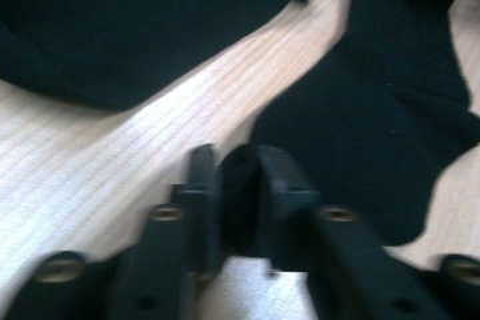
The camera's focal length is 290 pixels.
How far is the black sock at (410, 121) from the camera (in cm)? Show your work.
Actual size ≈ 8.2 cm
Endpoints: (327, 53), (455, 158)
Apparent size = √((455 − 327)² + (158 − 53)²) = 166 px
Depth = focal length × actual size ÷ apparent size = 290 × 8.2 ÷ 166 = 14.3 cm
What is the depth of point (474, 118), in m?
0.15
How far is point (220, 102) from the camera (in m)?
0.13
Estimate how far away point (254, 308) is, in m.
0.10
